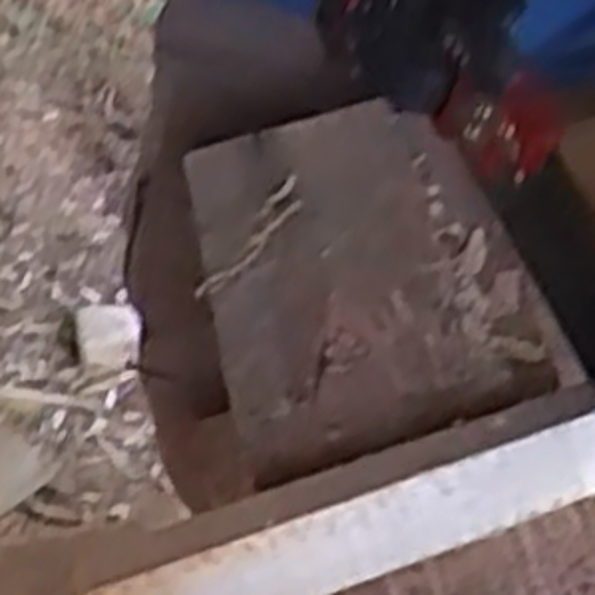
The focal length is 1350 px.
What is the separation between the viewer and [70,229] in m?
1.796

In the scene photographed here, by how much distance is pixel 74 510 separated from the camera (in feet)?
4.868

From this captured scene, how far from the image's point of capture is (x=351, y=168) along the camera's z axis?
0.766 m

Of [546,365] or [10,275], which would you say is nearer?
[546,365]

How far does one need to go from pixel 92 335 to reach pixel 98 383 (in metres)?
0.079

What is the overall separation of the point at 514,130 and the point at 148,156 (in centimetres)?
38.1

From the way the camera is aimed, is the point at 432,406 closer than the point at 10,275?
Yes

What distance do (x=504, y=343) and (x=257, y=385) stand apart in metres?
0.126

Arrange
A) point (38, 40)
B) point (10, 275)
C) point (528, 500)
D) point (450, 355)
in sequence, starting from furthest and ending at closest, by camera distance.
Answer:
point (38, 40) → point (10, 275) → point (450, 355) → point (528, 500)

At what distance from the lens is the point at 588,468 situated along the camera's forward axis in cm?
59.9

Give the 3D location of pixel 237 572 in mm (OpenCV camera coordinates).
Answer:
(-24, 114, 552)

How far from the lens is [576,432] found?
596mm

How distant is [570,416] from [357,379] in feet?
0.369

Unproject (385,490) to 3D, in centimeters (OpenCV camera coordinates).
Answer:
(3.7, 8.1, 56.9)

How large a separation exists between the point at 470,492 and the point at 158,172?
41.7cm

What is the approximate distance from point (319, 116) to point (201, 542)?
0.310 m

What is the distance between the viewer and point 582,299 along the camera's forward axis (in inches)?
24.98

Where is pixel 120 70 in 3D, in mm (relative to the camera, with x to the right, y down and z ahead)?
(-263, -335, 2019)

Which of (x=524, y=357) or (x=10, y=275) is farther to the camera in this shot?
(x=10, y=275)

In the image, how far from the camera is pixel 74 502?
149.3cm

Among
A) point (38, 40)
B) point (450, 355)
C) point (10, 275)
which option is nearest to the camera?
point (450, 355)

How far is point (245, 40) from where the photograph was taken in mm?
855

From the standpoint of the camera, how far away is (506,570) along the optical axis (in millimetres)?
606
